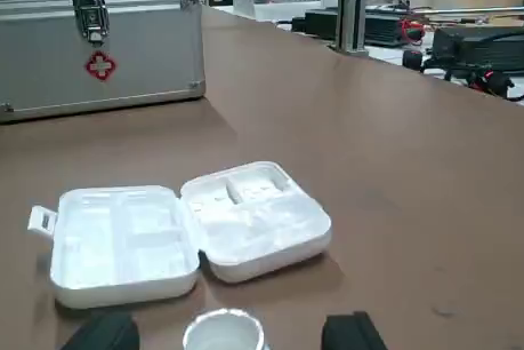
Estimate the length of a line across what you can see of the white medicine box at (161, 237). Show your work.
Actual size ≈ 15.3 cm
Opposite edges: (52, 254), (325, 213)
Apparent size = √((325 − 52)² + (254 − 213)²) = 276 px
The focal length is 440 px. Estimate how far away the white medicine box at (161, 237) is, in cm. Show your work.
Depth = focal length × actual size / apparent size = 440 × 15.3 / 276 = 24.4 cm
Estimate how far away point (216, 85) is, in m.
0.636
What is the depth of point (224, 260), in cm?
23.8
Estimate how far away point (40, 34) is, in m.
0.468
